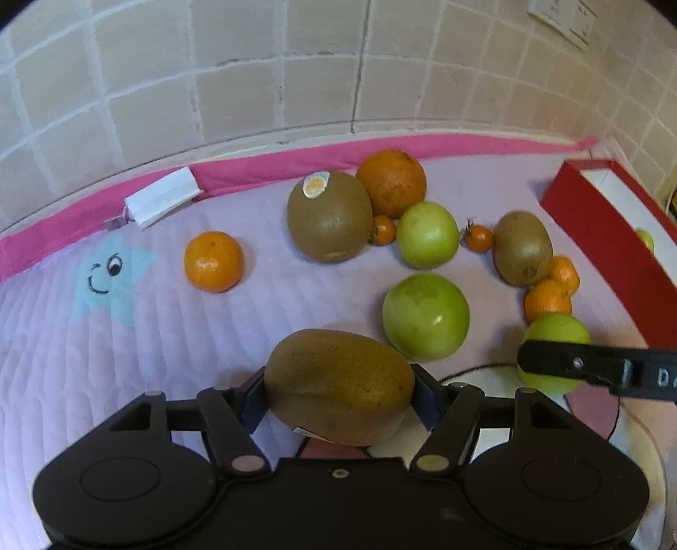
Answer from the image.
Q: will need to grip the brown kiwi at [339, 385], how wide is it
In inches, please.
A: 2.4 in, roughly.
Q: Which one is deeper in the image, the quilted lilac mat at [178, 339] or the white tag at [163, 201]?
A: I think the white tag.
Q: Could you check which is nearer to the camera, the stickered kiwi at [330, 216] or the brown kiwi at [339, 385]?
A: The brown kiwi is closest.
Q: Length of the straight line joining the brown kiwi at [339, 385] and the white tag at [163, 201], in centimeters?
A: approx 20.1 cm
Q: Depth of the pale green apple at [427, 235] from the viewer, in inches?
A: 8.1 in, roughly.
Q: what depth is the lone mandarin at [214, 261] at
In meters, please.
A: Depth: 0.180 m.
